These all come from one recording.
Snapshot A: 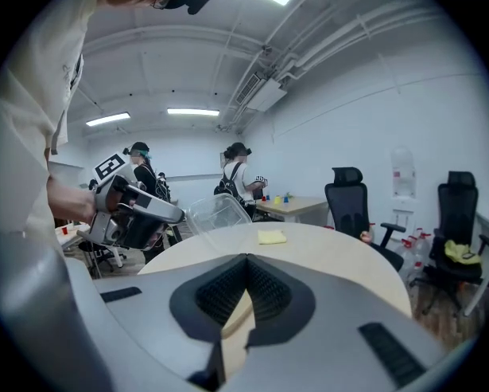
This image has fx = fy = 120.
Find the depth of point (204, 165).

389 cm

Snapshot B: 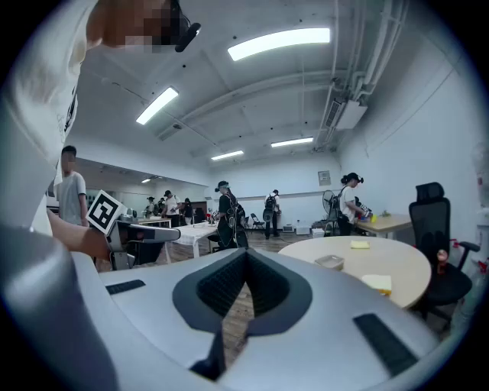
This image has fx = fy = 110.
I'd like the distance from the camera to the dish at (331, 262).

49 cm

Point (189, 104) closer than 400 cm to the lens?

yes

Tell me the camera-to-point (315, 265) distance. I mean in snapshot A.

36 cm

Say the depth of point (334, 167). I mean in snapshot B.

365 cm

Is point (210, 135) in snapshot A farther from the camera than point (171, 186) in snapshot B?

no

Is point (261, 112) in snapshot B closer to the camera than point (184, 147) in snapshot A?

yes

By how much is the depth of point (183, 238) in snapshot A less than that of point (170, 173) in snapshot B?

119 cm

